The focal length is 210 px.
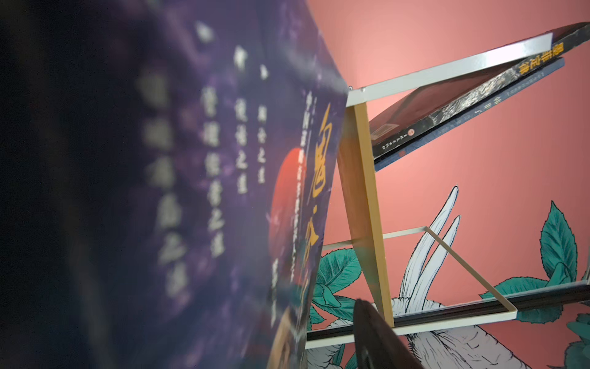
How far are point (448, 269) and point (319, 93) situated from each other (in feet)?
2.770

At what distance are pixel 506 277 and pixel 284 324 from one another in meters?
0.986

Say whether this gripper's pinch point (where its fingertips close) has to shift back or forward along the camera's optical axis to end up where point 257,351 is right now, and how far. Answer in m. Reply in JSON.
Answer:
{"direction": "back", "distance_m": 0.033}

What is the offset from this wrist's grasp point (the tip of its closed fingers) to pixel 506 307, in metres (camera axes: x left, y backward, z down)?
(-0.284, -0.177, 0.092)

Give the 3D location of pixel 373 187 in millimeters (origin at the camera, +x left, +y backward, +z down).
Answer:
(-83, -213, -4)

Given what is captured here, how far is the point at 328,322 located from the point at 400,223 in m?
0.435

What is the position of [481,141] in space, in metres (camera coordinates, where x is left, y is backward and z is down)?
(-0.505, -0.554, -0.126)

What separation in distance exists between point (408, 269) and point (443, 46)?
596mm

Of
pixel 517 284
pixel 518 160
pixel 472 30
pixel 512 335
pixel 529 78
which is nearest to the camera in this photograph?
pixel 529 78

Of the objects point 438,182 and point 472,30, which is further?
point 438,182

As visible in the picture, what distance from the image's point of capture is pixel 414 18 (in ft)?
1.506

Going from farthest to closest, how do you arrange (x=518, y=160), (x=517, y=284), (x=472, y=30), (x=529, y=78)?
(x=517, y=284), (x=518, y=160), (x=472, y=30), (x=529, y=78)

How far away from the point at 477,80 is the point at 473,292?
0.805 metres

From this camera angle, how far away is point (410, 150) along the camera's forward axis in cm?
21.0

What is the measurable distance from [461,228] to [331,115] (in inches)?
29.68

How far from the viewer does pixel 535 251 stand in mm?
666

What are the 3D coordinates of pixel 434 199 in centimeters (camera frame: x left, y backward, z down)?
(-41.8, -61.1, 2.1)

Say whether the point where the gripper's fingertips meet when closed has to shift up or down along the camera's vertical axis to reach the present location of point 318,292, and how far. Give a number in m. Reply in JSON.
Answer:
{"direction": "down", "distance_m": 0.281}

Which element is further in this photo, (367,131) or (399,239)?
(399,239)

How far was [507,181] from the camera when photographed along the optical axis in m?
0.591

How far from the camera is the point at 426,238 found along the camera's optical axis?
0.655 metres

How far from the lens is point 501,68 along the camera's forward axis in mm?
192

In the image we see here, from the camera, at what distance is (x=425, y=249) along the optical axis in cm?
66.7

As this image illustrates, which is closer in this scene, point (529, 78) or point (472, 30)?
point (529, 78)

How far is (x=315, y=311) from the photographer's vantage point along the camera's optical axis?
2.465 feet

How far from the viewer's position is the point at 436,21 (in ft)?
1.511

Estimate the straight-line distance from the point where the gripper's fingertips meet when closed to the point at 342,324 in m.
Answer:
0.817
